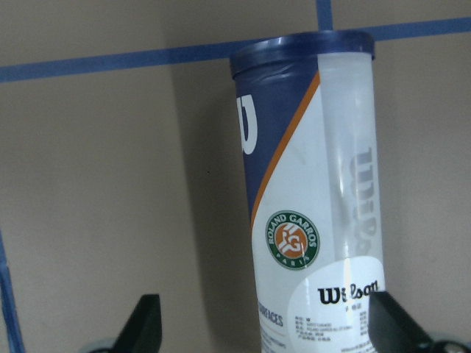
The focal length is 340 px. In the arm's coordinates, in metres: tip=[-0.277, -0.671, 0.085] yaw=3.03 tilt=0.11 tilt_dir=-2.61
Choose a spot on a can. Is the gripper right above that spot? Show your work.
Can: at (305, 101)
Where the gripper would land: (253, 278)
Error right in the image ≈ 0.022 m
Error up in the image ≈ 0.093 m
Image right, in the arm's axes = (cos(yaw), sin(yaw)) = (cos(3.03), sin(3.03)) = (-0.994, 0.111)
Image up, in the arm's axes = (-sin(yaw), cos(yaw)) = (-0.111, -0.994)
Move = error right × image right + error up × image up = 0.022 × (-0.994, 0.111) + 0.093 × (-0.111, -0.994) = (-0.032, -0.090) m
Goal = tip + move = (-0.277, -0.671) + (-0.032, -0.090) = (-0.309, -0.761) m
Length of the move = √((-0.032)² + (-0.090)²) = 0.096 m
Lined up (within 0.02 m)? 0.096 ≥ 0.02, so no
